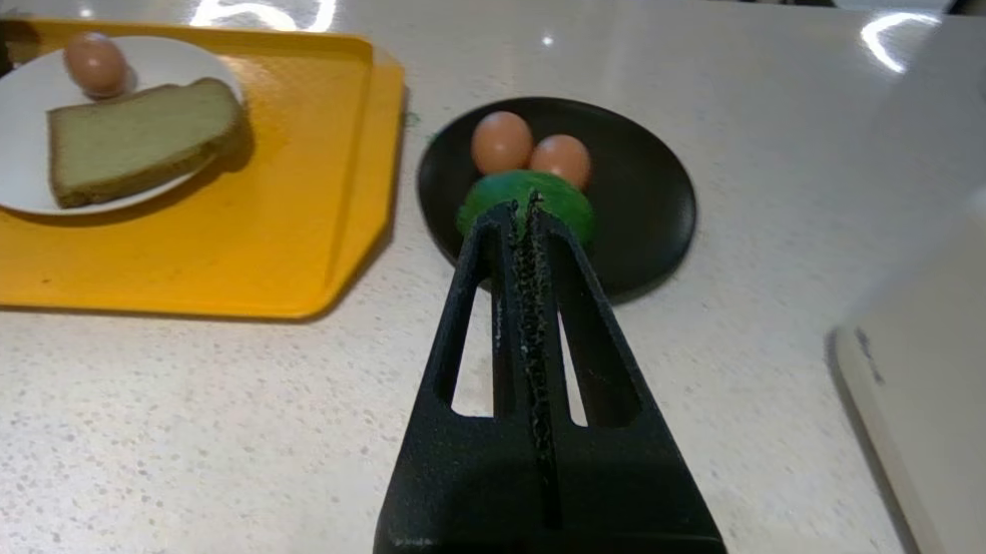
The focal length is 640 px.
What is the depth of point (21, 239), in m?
0.43
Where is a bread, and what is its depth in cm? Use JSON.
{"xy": [134, 140], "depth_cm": 46.0}
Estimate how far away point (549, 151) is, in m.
0.45
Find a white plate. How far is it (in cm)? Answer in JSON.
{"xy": [0, 135], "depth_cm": 46.9}
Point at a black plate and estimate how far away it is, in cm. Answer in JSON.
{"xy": [637, 188], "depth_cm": 48.2}
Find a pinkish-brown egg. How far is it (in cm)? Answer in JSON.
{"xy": [94, 55], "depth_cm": 48.7}
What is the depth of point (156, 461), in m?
0.35
